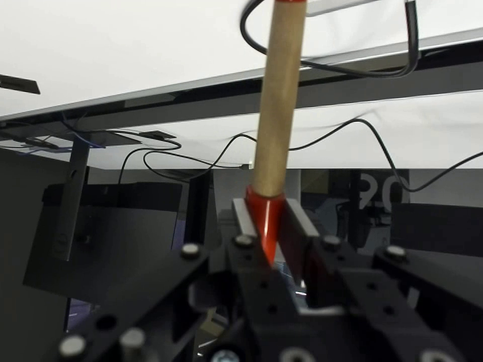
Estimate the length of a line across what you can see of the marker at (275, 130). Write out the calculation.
True span ≈ 1.4 cm
Edge pixels: (258, 128), (291, 133)
Apparent span = √((291 − 258)² + (133 − 128)²) = 33 px
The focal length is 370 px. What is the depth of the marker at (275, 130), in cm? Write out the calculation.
Depth = focal length × true span / apparent span = 370 × 1.4 / 33 = 15.7 cm
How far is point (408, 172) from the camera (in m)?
1.297
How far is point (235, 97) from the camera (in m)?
0.744
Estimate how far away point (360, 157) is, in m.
1.026
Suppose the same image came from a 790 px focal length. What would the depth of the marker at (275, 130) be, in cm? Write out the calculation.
Depth = focal length × true span / apparent span = 790 × 1.4 / 33 = 33.5 cm
